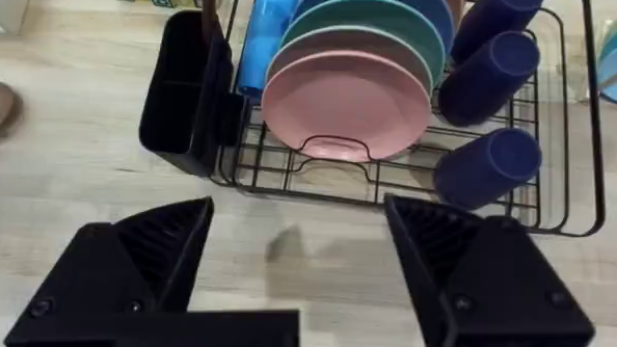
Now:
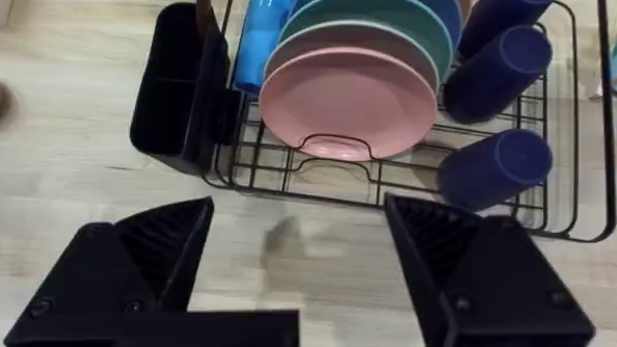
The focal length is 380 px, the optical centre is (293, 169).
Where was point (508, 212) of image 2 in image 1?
[503, 211]
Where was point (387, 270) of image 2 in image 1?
[386, 268]
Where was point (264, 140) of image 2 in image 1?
[266, 143]
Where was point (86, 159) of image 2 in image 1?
[94, 161]
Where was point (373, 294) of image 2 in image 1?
[372, 291]
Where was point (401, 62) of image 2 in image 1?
[396, 65]
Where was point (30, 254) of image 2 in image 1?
[39, 253]
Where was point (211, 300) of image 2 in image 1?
[214, 298]
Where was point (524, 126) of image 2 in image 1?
[516, 127]
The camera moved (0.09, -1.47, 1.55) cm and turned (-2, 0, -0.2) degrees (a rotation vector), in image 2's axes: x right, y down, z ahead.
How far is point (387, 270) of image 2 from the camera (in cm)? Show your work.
In image 1: (386, 268)
Lens distortion: small
With the camera's turn undone = (386, 268) rotated by (2, 0, 0.2) degrees = (385, 254)
Shift in y = 254 - 270 = -16 px
Pixels from centre = 254 - 169 = 85 px
Depth = (focal length * move down - pixels from centre * move ahead) / shift = (380 * (-1.47) - 85 * 1.55) / (-16) = (-558.6 - 131.75) / (-16) = -690.35 / (-16) = 43.1 cm
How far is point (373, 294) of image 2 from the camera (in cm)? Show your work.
In image 1: (372, 291)
Lens distortion: small
With the camera's turn undone = (372, 291) rotated by (2, 0, 0.2) degrees = (371, 277)
Shift in y = 277 - 294 = -17 px
Pixels from centre = 277 - 169 = 108 px
Depth = (focal length * move down - pixels from centre * move ahead) / shift = (380 * (-1.47) - 108 * 1.55) / (-17) = (-558.6 - 167.4) / (-17) = -726 / (-17) = 42.7 cm
